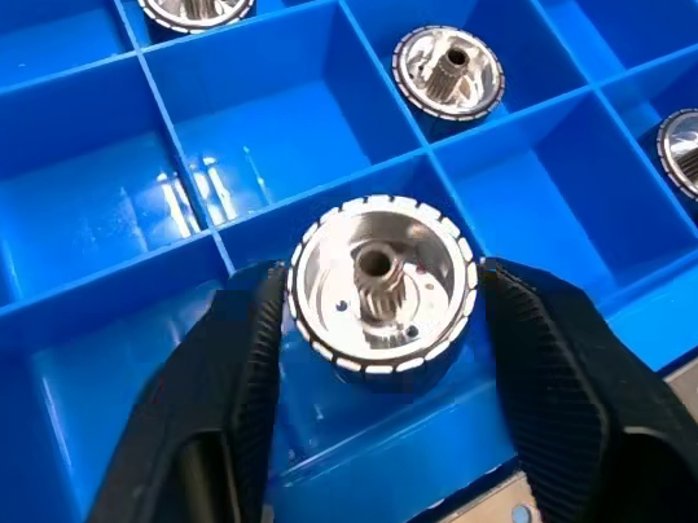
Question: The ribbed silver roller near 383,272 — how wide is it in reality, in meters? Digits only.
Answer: 0.036

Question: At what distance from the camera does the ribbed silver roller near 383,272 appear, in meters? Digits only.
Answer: 0.104

